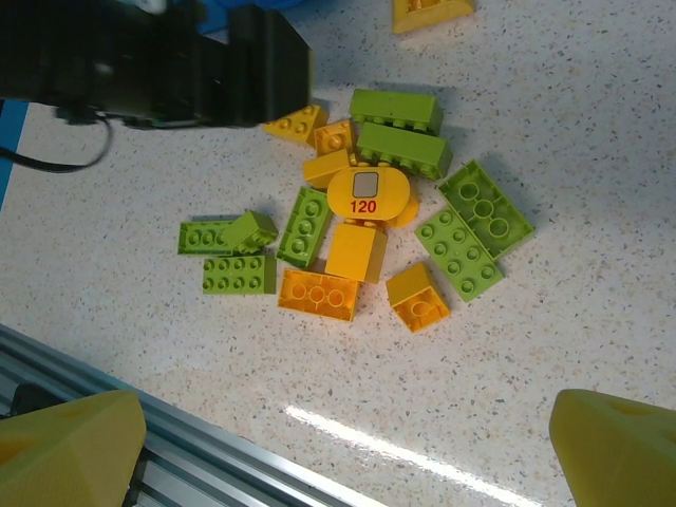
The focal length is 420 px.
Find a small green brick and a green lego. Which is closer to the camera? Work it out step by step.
Small green brick: at (311, 217), depth ≈ 33.6 cm
Green lego: at (445, 235), depth ≈ 29.4 cm
Compare the depths: 29.4 < 33.6
Closer: green lego
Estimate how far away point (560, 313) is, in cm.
26.8
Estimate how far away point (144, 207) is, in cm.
42.8
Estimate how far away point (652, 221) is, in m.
0.255
